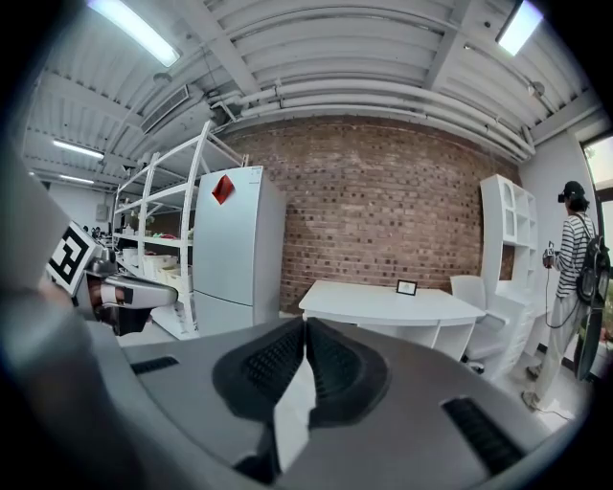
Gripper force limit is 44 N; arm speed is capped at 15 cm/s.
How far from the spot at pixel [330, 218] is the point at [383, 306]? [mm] It comes to 865mm.
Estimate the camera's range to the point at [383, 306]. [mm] Roughly 812mm.
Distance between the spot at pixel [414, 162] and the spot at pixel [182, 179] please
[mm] Approximately 2963mm.
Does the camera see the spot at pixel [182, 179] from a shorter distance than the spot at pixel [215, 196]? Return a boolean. false
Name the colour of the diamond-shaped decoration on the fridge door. The decoration is red.
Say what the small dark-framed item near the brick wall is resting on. It is resting on the white desk.
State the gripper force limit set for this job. 44 N
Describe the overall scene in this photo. This is a wide fisheye view of an indoor room with a brick wall and exposed white pipes and beams overhead. White furniture, open shelving and a fridge stand around the room, and a person stands on the right. Dark gripper fingers fill the lower middle of the view.
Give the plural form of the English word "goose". The plural of "goose" is "geese".
